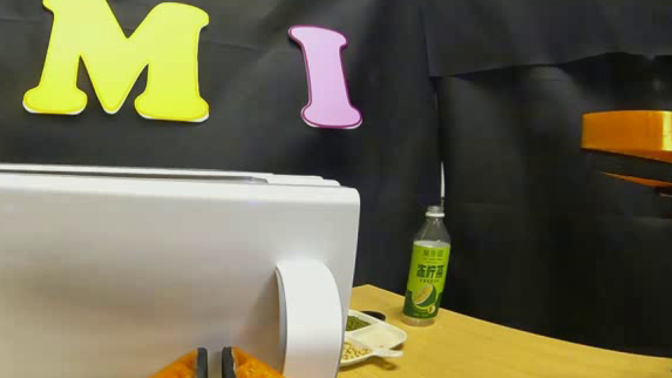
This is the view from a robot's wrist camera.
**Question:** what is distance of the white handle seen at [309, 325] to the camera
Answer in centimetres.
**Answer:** 13.0 centimetres, roughly.

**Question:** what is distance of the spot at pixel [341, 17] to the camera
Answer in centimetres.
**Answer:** 88.8 centimetres, roughly.

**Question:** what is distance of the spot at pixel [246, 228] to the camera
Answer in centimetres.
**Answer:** 13.8 centimetres, roughly.

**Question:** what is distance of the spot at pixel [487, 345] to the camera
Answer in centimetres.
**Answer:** 48.3 centimetres, roughly.

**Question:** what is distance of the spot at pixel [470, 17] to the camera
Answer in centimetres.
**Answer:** 111.1 centimetres, roughly.

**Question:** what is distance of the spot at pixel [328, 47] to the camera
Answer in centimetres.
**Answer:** 85.5 centimetres, roughly.

